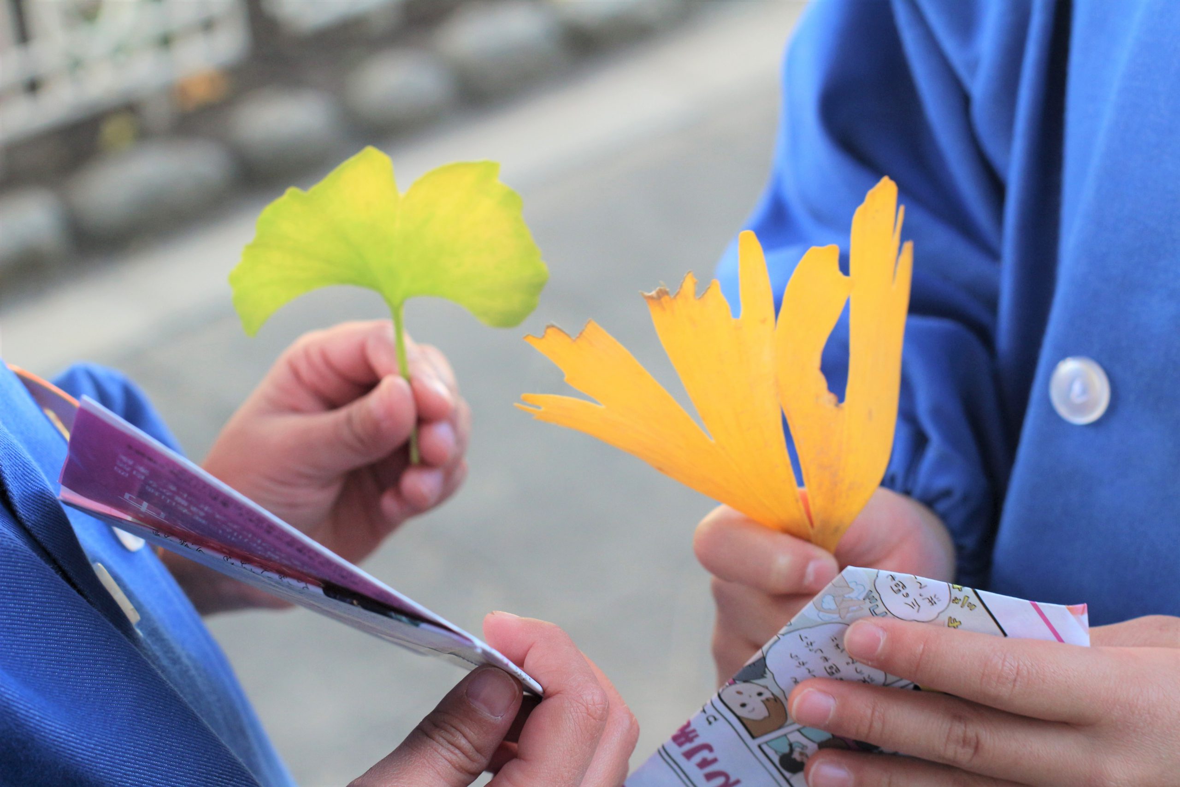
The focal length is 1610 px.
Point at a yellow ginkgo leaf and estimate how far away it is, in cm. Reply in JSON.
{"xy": [759, 380], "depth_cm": 41.1}
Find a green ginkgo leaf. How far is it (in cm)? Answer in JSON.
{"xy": [394, 245], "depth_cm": 44.0}
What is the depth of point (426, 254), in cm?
44.2
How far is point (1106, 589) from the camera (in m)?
0.469
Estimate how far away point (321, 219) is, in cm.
42.9
